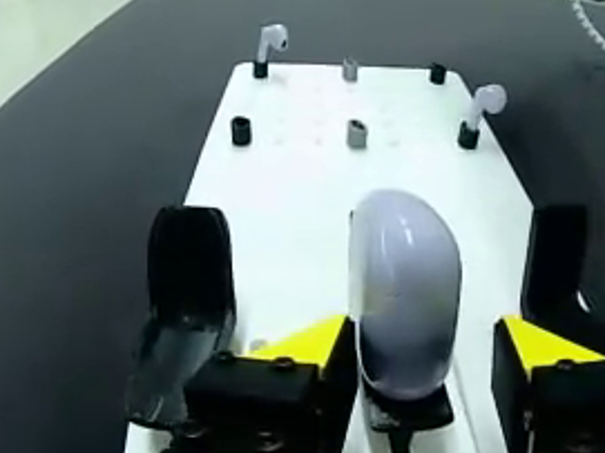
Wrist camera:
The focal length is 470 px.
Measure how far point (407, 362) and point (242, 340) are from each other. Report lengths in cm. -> roughly 7 centimeters
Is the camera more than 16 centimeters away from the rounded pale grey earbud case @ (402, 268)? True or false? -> false
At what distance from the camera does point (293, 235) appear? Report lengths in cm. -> roughly 19 centimeters
